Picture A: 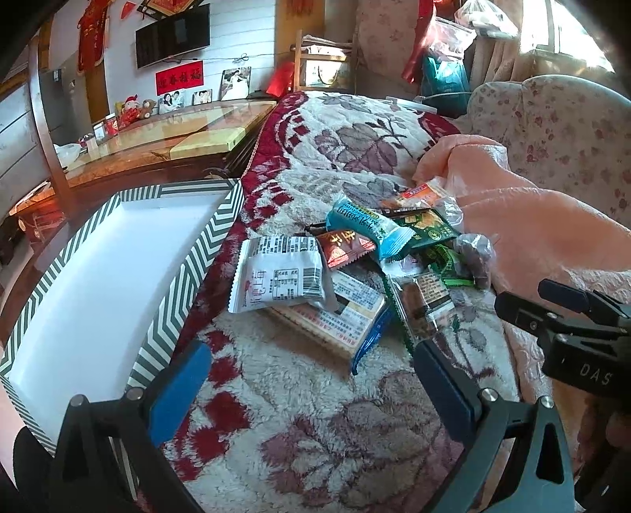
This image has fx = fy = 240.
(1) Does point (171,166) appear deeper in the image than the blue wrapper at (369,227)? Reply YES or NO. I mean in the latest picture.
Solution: YES
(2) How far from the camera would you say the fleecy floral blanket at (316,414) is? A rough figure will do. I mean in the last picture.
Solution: 14 cm
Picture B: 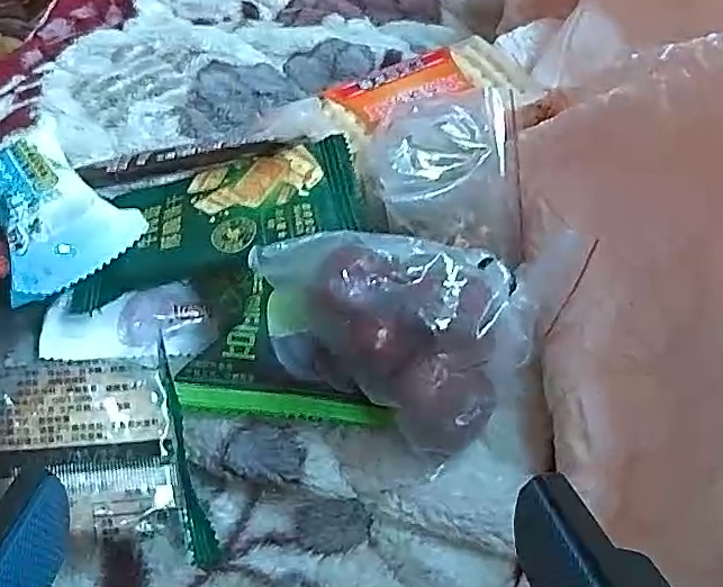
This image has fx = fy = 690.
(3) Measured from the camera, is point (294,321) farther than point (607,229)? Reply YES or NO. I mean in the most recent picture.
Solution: NO
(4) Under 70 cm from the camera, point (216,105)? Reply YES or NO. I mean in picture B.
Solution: YES
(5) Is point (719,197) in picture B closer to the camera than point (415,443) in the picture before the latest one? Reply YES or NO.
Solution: NO
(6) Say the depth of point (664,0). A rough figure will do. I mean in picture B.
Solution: 27 cm
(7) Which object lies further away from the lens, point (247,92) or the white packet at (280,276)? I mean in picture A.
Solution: point (247,92)
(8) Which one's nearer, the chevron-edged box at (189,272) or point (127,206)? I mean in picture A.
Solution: the chevron-edged box at (189,272)
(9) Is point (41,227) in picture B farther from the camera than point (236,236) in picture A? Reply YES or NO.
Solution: NO
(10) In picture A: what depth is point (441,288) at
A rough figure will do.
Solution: 19 cm
